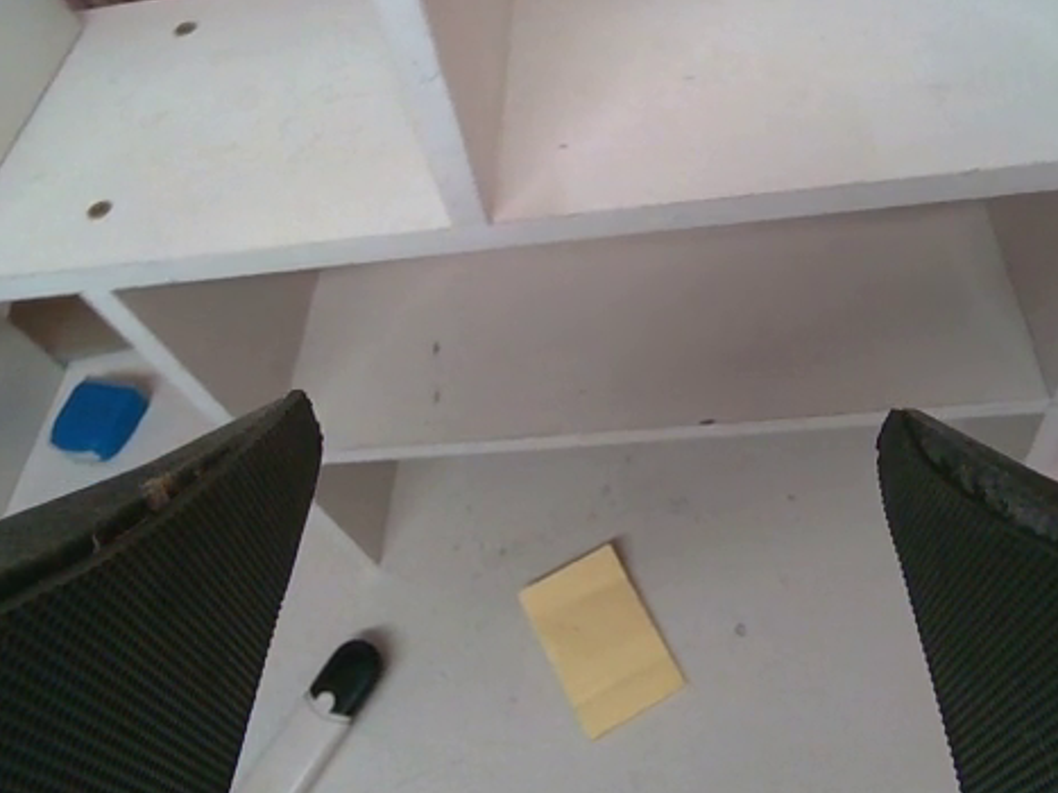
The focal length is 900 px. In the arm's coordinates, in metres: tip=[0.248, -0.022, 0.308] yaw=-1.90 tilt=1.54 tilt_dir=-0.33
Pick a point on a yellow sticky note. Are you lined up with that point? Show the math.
Yellow sticky note: pixel (601, 642)
Where the gripper would land if lowered straight down: (723, 785)
Offset right in the picture: about -0.053 m
Offset up in the picture: about 0.062 m
Picture right, in the arm's axes = (cos(yaw), sin(yaw)) = (cos(-1.90), sin(-1.90)) = (-0.323, -0.946)
Picture up, in the arm's axes = (-sin(yaw), cos(yaw)) = (0.946, -0.323)
Move = offset right * picture right + offset up * picture up = -0.053 * (-0.323, -0.946) + 0.062 * (0.946, -0.323) = (0.076, 0.030) m
Target = tip + move = (0.248, -0.022) + (0.076, 0.030) = (0.324, 0.008) m
Length of the move = sqrt(0.076^2 + 0.030^2) = 0.082 m
Lined up (within 0.02 m)? 0.082 >= 0.02, so no
